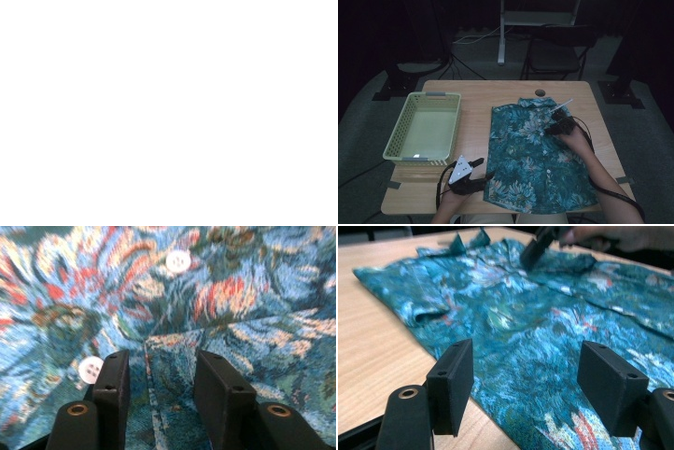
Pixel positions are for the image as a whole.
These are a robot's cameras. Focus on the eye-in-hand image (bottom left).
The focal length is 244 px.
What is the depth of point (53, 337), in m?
0.116
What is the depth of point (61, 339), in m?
0.116
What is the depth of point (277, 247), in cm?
12.2
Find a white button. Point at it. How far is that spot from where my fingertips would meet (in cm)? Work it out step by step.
Where the fingertips would meet: pixel (157, 374), depth ≈ 11.2 cm
White button: pixel (90, 371), depth ≈ 11.3 cm
Forward = object depth - fingertip depth = 11.3 - 11.2 = 0.1 cm
Right of the fingertips ≈ -3.1 cm
Down from the fingertips ≈ -0.2 cm
Distance = √(forward² + right² + down²) = √(0.1² + (-3.1)² + (-0.2)²) = 3.1 cm
